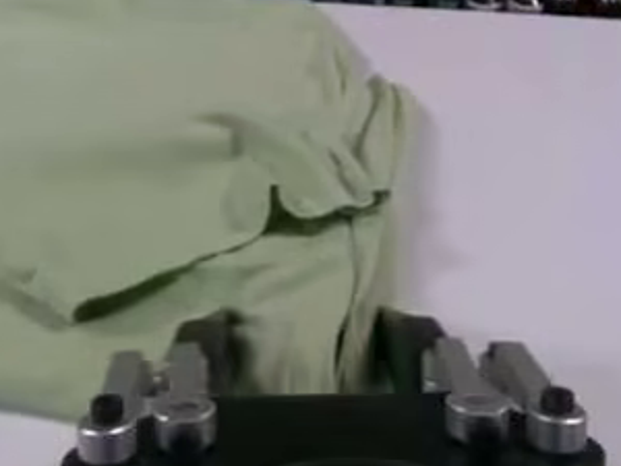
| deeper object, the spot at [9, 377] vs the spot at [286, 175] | The spot at [286, 175] |
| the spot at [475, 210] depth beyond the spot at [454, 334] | 5.6 centimetres |
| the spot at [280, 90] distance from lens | 36.3 centimetres |
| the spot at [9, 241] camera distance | 26.7 centimetres |
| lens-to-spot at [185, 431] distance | 15.2 centimetres |
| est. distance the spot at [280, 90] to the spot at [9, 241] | 16.1 centimetres |
